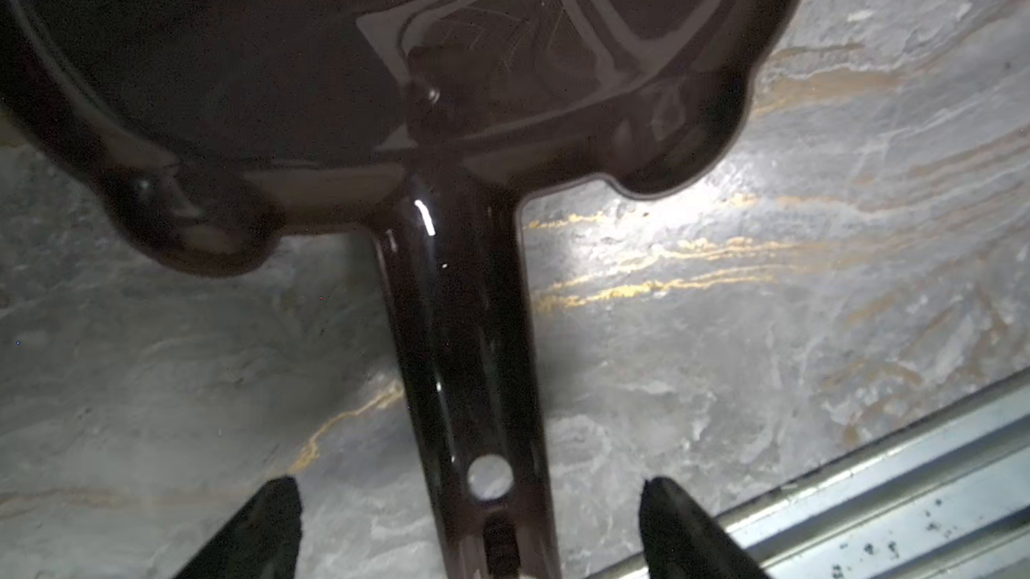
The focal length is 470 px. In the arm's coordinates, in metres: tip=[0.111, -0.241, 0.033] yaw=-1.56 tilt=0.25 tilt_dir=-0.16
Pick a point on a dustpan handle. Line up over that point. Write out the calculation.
Dustpan handle: at (469, 371)
Where the gripper would land: (465, 429)
Gap right in the image ~ 0.001 m
Gap up in the image ~ 0.015 m
Image right, in the arm's axes = (cos(yaw), sin(yaw)) = (cos(-1.56), sin(-1.56)) = (0.011, -1.000)
Image up, in the arm's axes = (-sin(yaw), cos(yaw)) = (1.000, 0.011)
Move = gap right * image right + gap up * image up = 0.001 * (0.011, -1.000) + 0.015 * (1.000, 0.011) = (0.015, -0.001) m
New position = tip + move = (0.111, -0.241) + (0.015, -0.001) = (0.126, -0.242) m
Distance to move = sqrt(0.015**2 + (-0.001)**2) = 0.015 m
Already lined up (within 0.02 m)? 0.015 < 0.02, so yes
